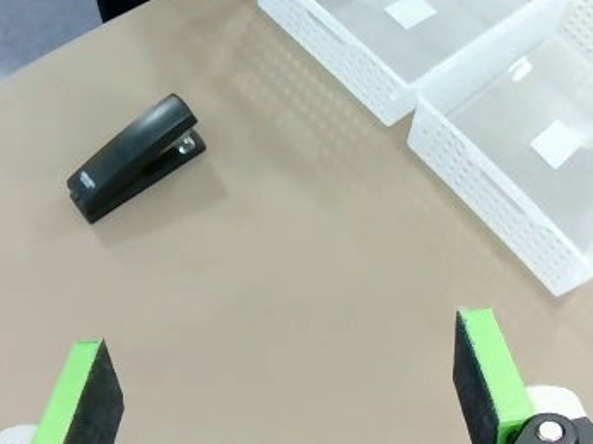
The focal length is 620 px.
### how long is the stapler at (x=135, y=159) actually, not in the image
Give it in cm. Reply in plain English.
The actual length of the stapler at (x=135, y=159) is close to 11.6 centimetres.

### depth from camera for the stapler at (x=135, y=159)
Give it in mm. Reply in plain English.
Relative to the camera, the stapler at (x=135, y=159) sits at a depth of 474 millimetres.

